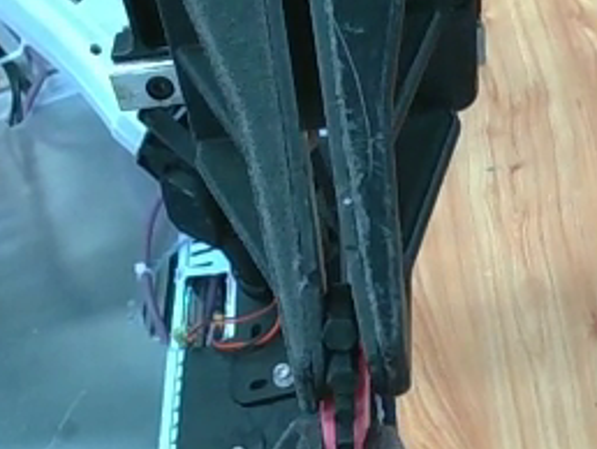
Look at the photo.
The depth of point (313, 204) is 133 mm.
Seen from the camera, point (130, 223) lies at a depth of 659 mm.
Of point (278, 221) and point (241, 380), the camera is closer to point (278, 221).
Relative to the camera, point (283, 214) sits at a depth of 133 mm.
distance from point (313, 204) to point (130, 223) is roughly 539 mm
